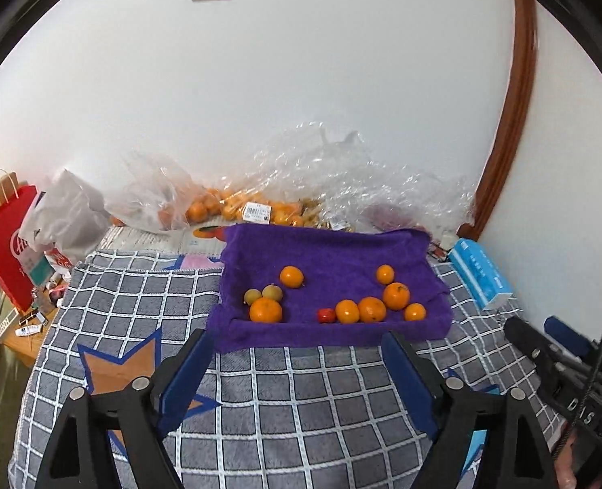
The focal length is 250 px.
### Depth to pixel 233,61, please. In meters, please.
The depth is 0.380m.

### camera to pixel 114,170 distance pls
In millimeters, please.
Roughly 456mm from the viewpoint.

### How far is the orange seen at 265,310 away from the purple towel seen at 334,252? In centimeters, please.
It's about 20.3cm.

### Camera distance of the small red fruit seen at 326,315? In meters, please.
0.309m or so.

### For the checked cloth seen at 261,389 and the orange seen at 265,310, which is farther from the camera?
I think the orange.

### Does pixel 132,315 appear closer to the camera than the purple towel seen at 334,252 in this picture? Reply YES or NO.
YES.

